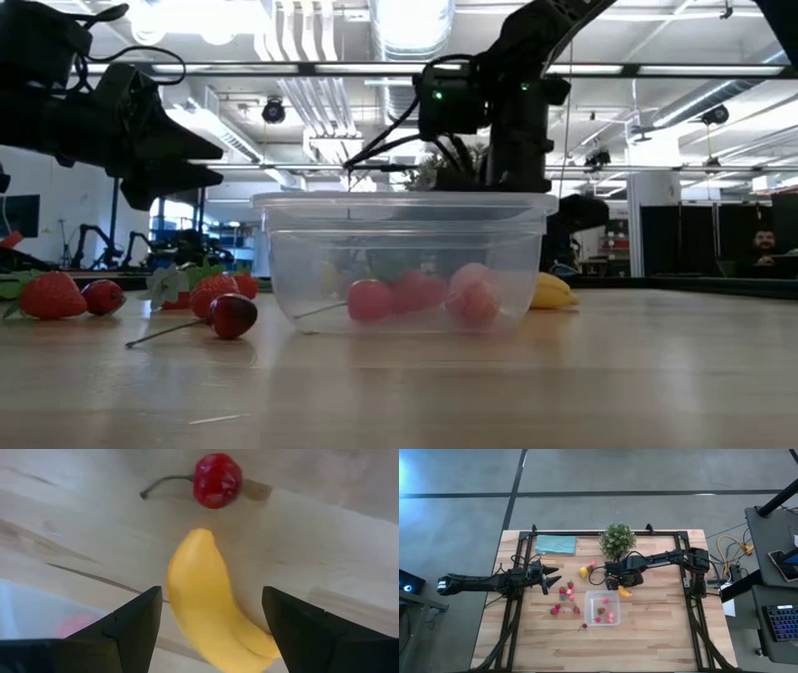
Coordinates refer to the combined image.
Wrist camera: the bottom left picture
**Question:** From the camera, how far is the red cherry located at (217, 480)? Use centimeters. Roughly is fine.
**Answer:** 9 cm

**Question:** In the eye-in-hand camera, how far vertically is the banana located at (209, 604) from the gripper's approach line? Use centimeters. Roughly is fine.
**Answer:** 1 cm down

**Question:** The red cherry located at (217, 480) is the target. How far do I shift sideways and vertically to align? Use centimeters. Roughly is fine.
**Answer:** 0 cm to the left, then 6 cm up

